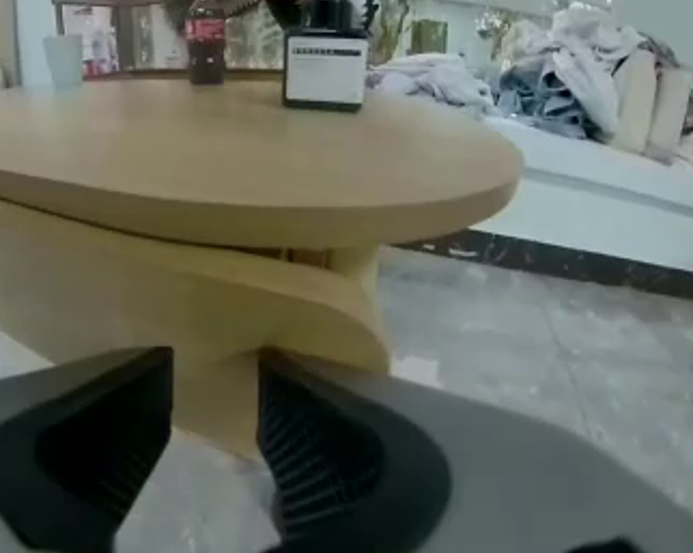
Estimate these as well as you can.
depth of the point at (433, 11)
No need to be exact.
0.91 meters
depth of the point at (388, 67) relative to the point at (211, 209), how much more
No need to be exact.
0.79 meters
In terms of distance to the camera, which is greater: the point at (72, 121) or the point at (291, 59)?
the point at (291, 59)
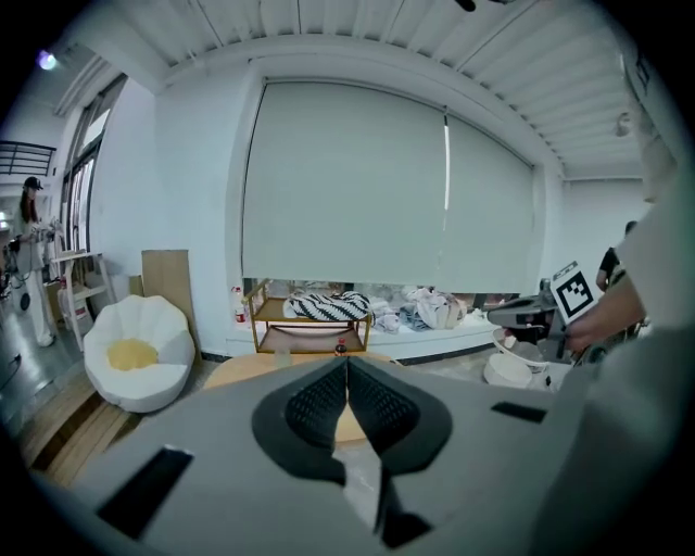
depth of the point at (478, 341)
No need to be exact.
1.51 meters
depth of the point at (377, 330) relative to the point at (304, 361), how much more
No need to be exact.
0.49 meters
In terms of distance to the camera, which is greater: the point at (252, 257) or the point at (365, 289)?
the point at (365, 289)
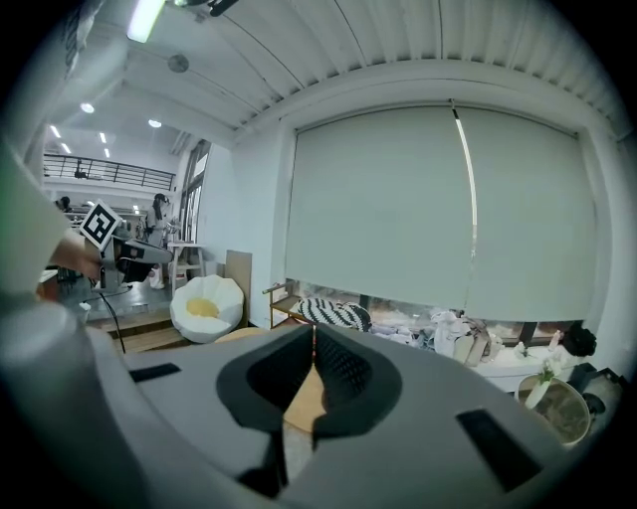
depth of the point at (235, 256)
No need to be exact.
1.91 meters
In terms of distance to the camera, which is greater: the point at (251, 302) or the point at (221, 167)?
the point at (221, 167)
